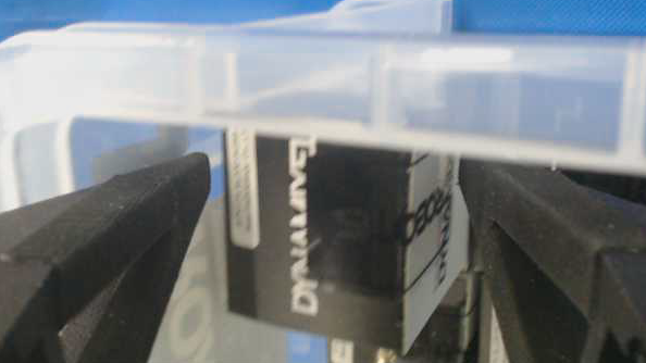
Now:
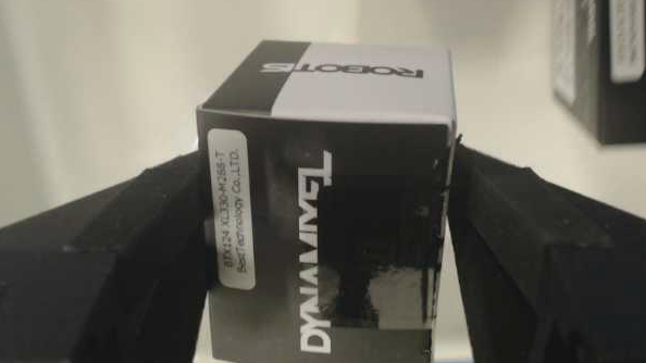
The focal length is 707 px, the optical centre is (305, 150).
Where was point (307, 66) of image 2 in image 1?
out of view
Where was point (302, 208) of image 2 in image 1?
moved
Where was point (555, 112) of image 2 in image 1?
out of view
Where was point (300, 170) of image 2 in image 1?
moved
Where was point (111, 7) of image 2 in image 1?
out of view
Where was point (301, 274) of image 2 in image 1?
moved
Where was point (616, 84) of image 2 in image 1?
out of view
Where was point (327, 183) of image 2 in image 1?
moved
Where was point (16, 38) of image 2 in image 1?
out of view
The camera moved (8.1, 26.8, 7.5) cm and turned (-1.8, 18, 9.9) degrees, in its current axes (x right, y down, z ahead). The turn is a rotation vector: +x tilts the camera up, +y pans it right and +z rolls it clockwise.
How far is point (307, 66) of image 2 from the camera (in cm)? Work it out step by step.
Match in image 1: out of view, so can't triangulate
Depth by eye ≈ 15.0 cm
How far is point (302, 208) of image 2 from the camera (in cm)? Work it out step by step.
Match in image 1: it moved, so can't triangulate
Depth by eye ≈ 13.0 cm
